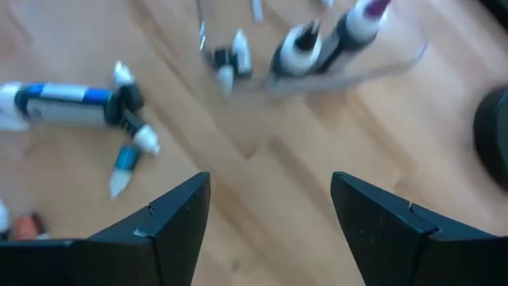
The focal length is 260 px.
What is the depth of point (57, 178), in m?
0.249
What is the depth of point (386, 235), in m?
0.070
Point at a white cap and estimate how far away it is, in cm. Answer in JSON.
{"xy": [145, 138], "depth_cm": 24.7}
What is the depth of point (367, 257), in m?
0.081
